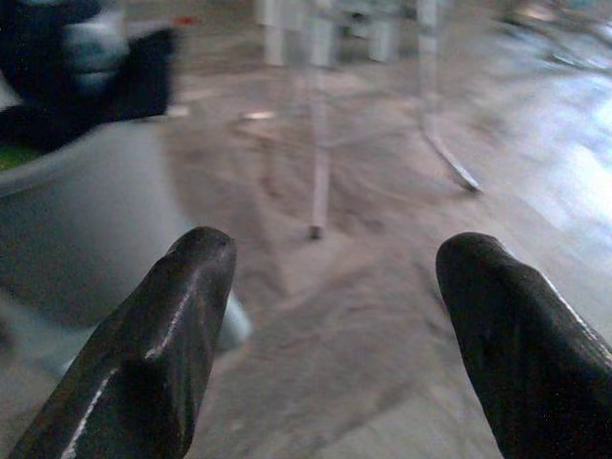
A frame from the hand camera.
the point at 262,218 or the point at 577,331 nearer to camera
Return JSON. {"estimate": "point at 577,331"}
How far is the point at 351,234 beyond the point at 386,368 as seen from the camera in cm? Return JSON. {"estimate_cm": 20.8}
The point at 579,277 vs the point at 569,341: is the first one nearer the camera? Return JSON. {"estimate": false}
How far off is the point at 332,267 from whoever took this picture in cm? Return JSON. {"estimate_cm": 95.8}
